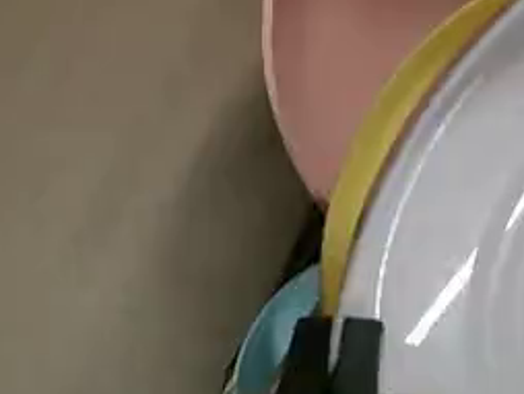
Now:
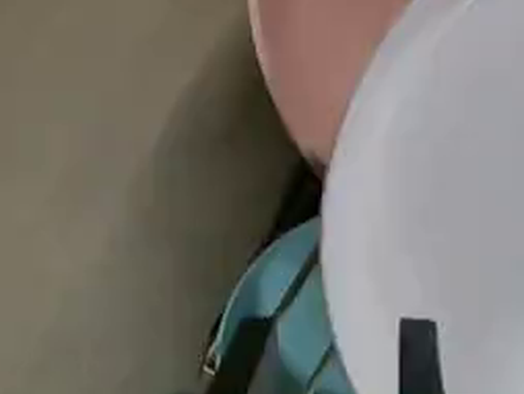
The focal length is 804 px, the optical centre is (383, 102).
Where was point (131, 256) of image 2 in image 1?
[149, 299]
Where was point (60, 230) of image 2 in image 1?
[81, 273]
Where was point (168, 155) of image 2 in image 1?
[185, 201]
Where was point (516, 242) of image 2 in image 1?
[510, 288]
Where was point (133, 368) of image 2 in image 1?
out of view
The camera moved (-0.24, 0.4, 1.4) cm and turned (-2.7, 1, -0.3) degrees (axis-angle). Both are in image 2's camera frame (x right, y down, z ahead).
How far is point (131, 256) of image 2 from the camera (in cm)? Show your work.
In image 1: (149, 299)
Lens distortion: small
Without the rotation = (149, 299) rotated by (2.7, -1, 0.3) degrees = (135, 259)
Parallax in x = 135 - 131 = 4 px, too small to triangulate
Depth ~ 38.0 cm
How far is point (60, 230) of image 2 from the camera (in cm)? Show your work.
In image 1: (81, 273)
Lens distortion: small
Without the rotation = (81, 273) rotated by (2.7, -1, 0.3) degrees = (67, 233)
Parallax in x = 67 - 60 = 7 px, too small to triangulate
Depth ~ 37.6 cm
